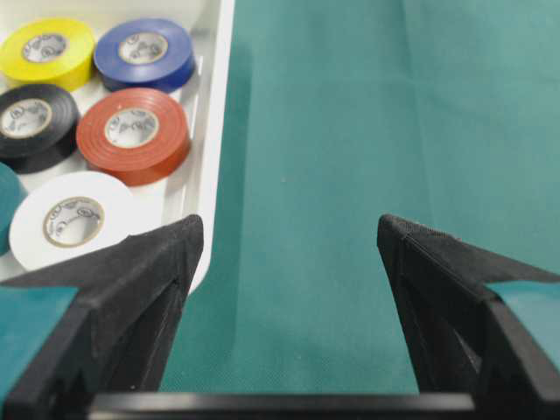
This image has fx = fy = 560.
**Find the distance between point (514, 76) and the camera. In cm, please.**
around 42.4 centimetres

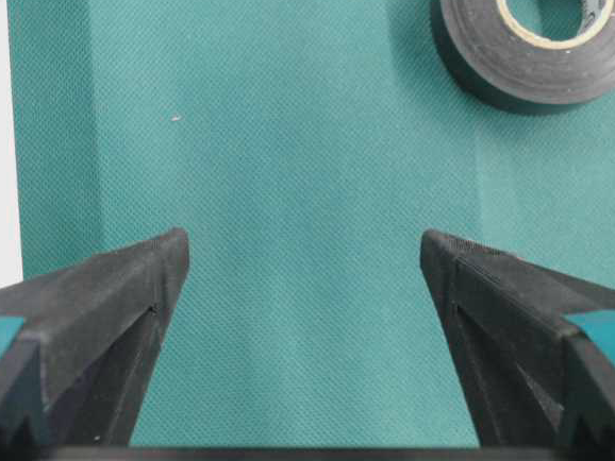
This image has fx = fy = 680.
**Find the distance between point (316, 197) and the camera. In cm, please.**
around 21.9 centimetres

